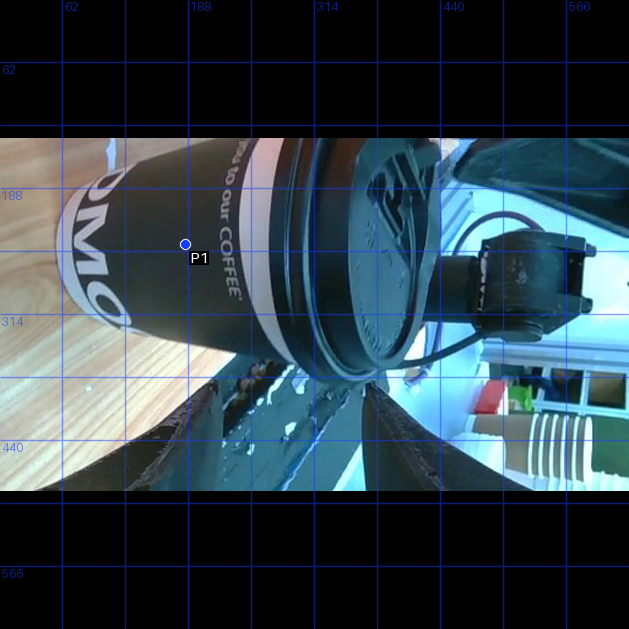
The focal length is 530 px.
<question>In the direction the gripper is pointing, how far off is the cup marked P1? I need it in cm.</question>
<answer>About 3.1 centimetres, forward only.</answer>
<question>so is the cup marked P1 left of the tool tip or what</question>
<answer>Yes.</answer>
